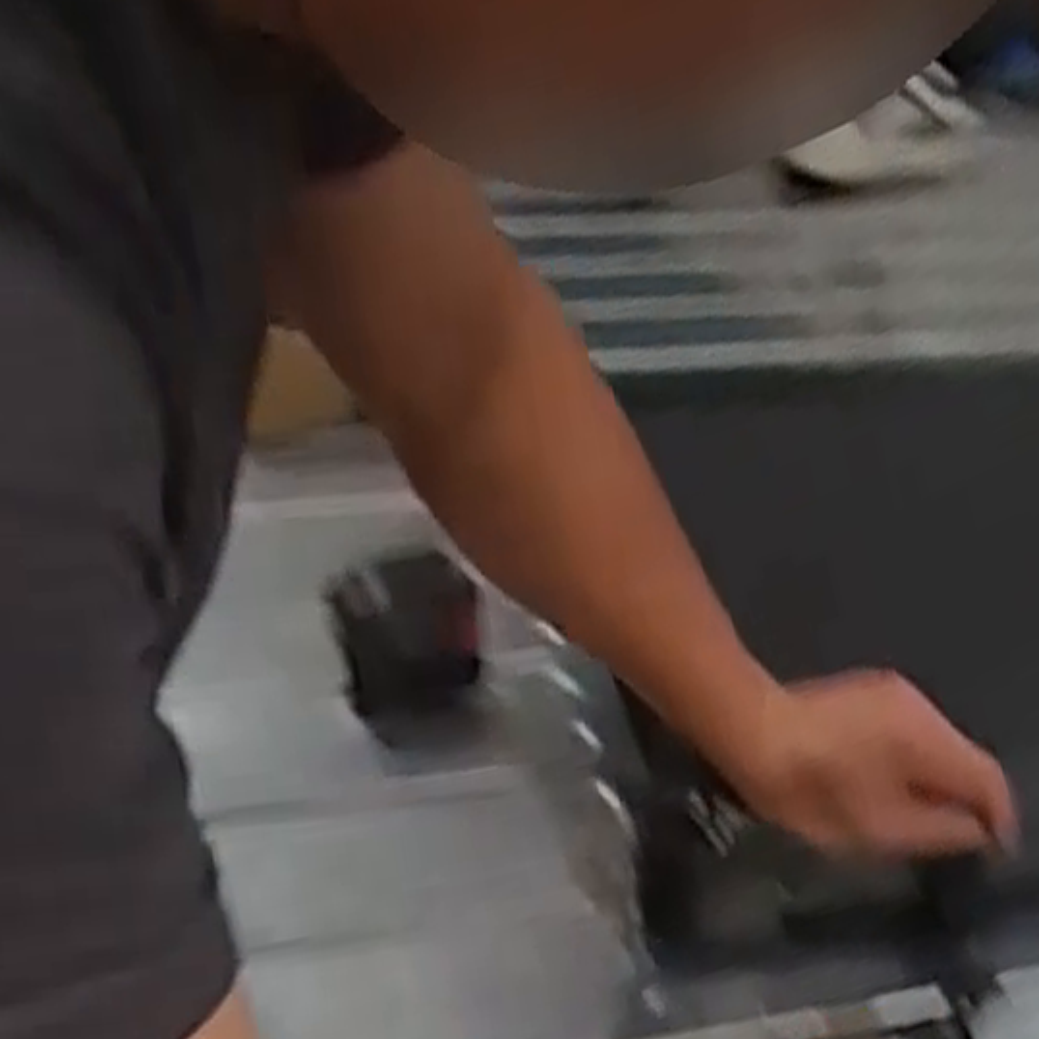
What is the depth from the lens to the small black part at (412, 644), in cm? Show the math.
Opposite edges: (406, 546), (406, 714)
Physical span across the line of sight ≈ 9.3 cm
Span in the image = 714 - 546 = 168 px
Focal length ≈ 1540 px
Distance = focal length · physical span / span in the image = 1540 · 9.3 / 168 = 85.3 cm
